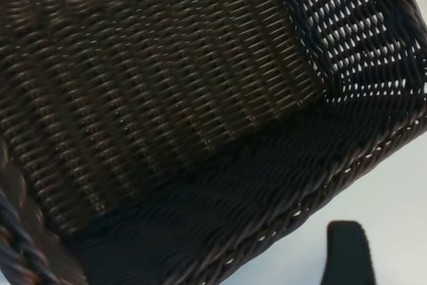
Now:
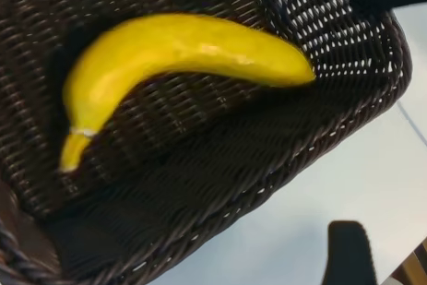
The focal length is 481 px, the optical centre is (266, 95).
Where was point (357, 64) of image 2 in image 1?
[391, 84]
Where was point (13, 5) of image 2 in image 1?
[44, 17]
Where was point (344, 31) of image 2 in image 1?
[377, 51]
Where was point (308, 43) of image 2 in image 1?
[339, 63]
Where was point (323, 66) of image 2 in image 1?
[354, 86]
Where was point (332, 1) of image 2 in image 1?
[366, 19]
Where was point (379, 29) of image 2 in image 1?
[414, 49]
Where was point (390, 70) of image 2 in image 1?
[426, 91]
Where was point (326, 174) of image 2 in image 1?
[356, 198]
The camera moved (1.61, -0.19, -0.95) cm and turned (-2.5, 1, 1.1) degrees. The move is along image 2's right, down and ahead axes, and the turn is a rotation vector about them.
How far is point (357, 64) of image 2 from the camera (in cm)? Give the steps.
Match in image 1: (391, 84)
Lens distortion: small
With the camera's turn undone = (391, 84) rotated by (2.5, -1, -1.1) degrees = (382, 61)
Disparity in x = 382 − 357 = 25 px
Pixels from centre = 382 − 266 = 116 px
Depth = (focal length × move right − pixels from centre × move ahead) ÷ disparity = (481 × 1.61 − 116 × (-0.95)) ÷ 25 = (774.41 − (-110.2)) ÷ 25 = 884.61 ÷ 25 = 35.4 cm
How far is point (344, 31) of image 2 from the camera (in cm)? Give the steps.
Match in image 1: (377, 51)
Lens distortion: small
With the camera's turn undone = (377, 51) rotated by (2.5, -1, -1.1) degrees = (368, 28)
Disparity in x = 368 − 344 = 24 px
Pixels from centre = 368 − 266 = 102 px
Depth = (focal length × move right − pixels from centre × move ahead) ÷ disparity = (481 × 1.61 − 102 × (-0.95)) ÷ 24 = (774.41 − (-96.9)) ÷ 24 = 871.31 ÷ 24 = 36.3 cm
